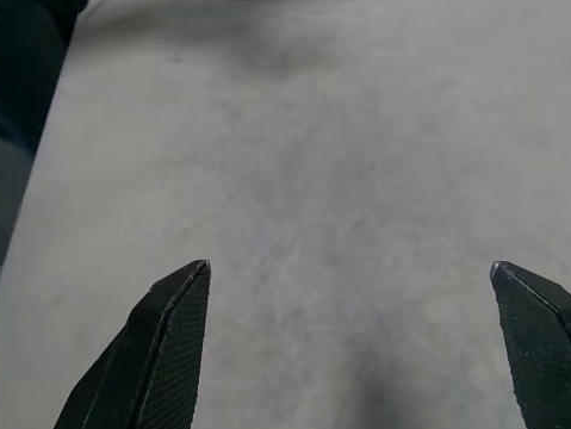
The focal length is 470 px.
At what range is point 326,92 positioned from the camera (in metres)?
0.219

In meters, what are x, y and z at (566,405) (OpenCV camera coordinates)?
(0.044, 0.030, 0.072)

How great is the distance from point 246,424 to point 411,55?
0.175 metres

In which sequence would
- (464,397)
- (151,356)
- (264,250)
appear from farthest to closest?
(264,250)
(464,397)
(151,356)

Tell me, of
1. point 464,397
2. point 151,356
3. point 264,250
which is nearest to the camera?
point 151,356

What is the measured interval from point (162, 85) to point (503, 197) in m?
0.178

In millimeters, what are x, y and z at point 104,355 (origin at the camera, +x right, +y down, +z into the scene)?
(-28, 22, 74)

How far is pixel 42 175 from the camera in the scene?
23.0 centimetres

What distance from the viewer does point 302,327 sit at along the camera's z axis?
154 millimetres

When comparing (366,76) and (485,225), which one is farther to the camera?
(366,76)

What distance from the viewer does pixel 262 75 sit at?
23.8 cm

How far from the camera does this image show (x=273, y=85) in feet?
0.760

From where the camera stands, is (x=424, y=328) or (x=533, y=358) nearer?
(x=533, y=358)

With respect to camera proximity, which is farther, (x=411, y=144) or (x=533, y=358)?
(x=411, y=144)

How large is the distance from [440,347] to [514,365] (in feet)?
0.161

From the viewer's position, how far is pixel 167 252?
18.5 centimetres

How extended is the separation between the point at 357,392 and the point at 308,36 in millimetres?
186

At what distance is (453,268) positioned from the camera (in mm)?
153

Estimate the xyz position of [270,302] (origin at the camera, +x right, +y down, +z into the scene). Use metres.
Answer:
(-0.005, 0.030, 0.162)

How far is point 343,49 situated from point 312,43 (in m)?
0.019

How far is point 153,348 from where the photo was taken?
7.3 centimetres

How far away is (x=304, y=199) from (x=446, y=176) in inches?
2.15

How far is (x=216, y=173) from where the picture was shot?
0.205 meters
